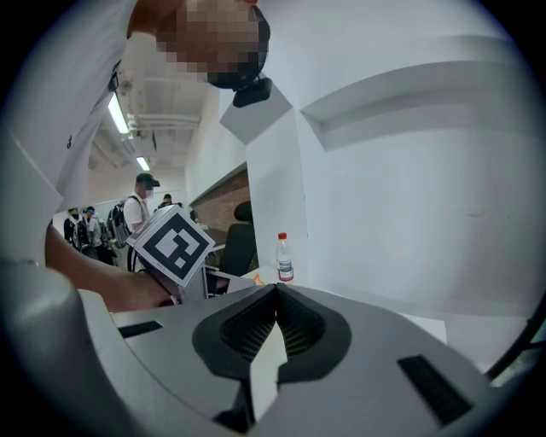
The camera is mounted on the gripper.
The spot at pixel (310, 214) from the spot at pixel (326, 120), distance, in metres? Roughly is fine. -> Roughly 0.43 metres in a straight line.
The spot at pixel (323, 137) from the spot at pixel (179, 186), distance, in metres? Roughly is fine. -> Roughly 4.68 metres in a straight line.
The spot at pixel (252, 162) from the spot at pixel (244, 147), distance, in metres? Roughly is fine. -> Roughly 0.25 metres in a straight line.
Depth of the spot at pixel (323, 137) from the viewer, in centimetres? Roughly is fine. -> That's 50 centimetres.
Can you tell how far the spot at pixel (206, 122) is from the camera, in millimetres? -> The camera is 1419 millimetres from the spot at pixel (206, 122).
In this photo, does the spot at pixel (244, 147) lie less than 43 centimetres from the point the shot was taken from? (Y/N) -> N.
